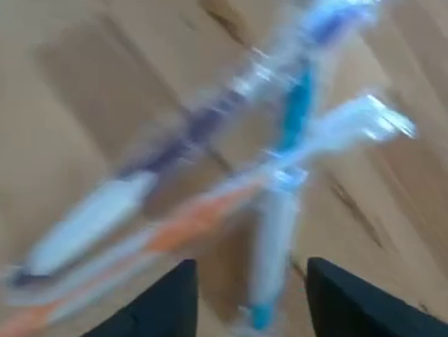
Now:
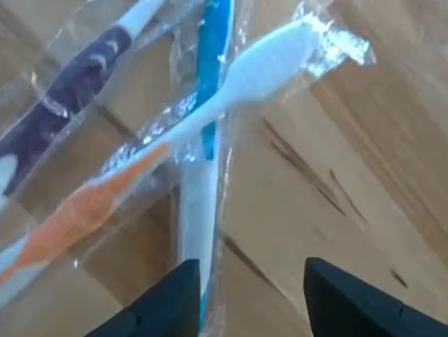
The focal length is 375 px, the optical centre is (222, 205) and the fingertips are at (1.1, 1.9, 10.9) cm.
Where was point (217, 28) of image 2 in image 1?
[302, 98]
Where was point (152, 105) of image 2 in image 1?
[249, 148]
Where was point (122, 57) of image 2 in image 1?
[235, 111]
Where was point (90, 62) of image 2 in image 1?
[213, 112]
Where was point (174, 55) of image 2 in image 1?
[270, 115]
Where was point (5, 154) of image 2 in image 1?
[144, 169]
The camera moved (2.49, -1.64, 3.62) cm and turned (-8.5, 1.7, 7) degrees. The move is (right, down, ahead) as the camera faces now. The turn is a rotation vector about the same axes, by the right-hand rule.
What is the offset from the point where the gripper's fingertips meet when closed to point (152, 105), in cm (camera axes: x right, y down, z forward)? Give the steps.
In image 1: (249, 148)
Lens distortion: small
With the camera's turn undone = (249, 148) rotated by (8.5, -1.7, -7) degrees = (228, 87)
Disparity in x = 228 - 152 = 76 px
Pixels from centre = 228 - 222 = 6 px
Depth = (focal length * move right - pixels from centre * move ahead) / disparity = (375 * 2.49 - 6 * 3.62) / 76 = (933.75 - 21.72) / 76 = 912.03 / 76 = 12.0 cm
Right of the camera = (x - centre x) * depth / focal length = (152 - 222) * 12.0 / 375 = -2.2 cm
Down from the camera = (y - centre y) * depth / focal length = (105 - 205) * 12.0 / 375 = -3.2 cm
From the fingertips = (right, down, depth) - fingertips = (-2.2, -3.2, 12.0) - (1.1, 1.9, 10.9) = (-3.3, -5.1, 1.1) cm
Between the fingers? no
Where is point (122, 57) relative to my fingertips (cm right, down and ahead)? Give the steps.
In image 1: (235, 111)
Lens distortion: small
With the camera's turn undone = (235, 111) rotated by (8.5, -1.7, -7) degrees = (209, 49)
Disparity in x = 209 - 122 = 87 px
Pixels from centre = 209 - 222 = -13 px
Depth = (focal length * move right - pixels from centre * move ahead) / disparity = (375 * 2.49 - (-13) * 3.62) / 87 = (933.75 - (-47.06)) / 87 = 980.81 / 87 = 11.3 cm
Right of the camera = (x - centre x) * depth / focal length = (122 - 222) * 11.3 / 375 = -3.0 cm
Down from the camera = (y - centre y) * depth / focal length = (57 - 205) * 11.3 / 375 = -4.5 cm
From the fingertips = (right, down, depth) - fingertips = (-3.0, -4.5, 11.3) - (1.1, 1.9, 10.9) = (-4.1, -6.4, 0.4) cm
Between the fingers? no
